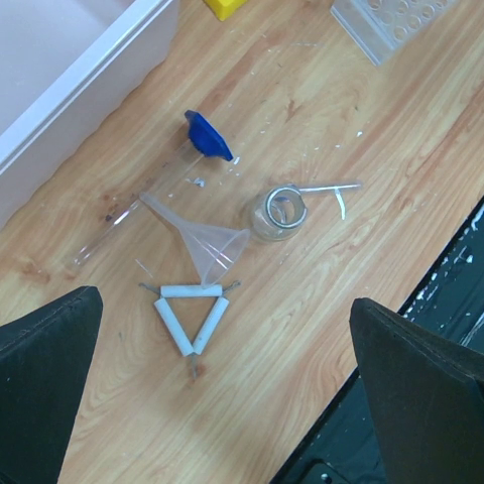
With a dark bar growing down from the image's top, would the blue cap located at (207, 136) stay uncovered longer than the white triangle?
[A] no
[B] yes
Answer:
A
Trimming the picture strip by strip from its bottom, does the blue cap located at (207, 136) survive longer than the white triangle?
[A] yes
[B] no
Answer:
A
